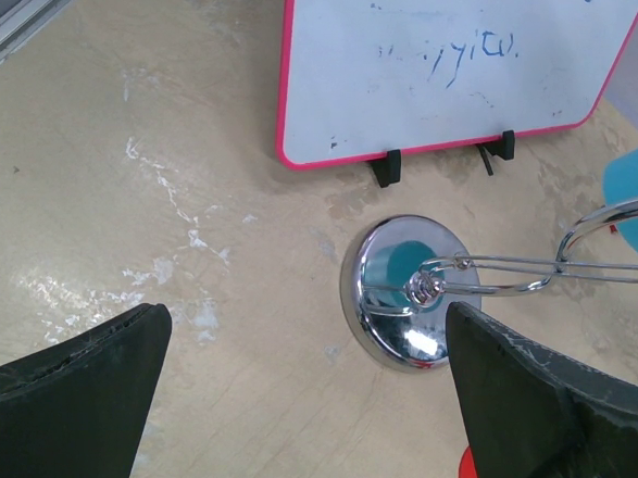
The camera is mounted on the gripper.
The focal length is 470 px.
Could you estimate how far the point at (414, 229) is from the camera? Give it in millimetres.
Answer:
441
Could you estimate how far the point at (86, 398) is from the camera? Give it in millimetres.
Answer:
99
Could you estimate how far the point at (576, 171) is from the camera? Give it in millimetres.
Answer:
588
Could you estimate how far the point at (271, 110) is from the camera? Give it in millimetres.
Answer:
429
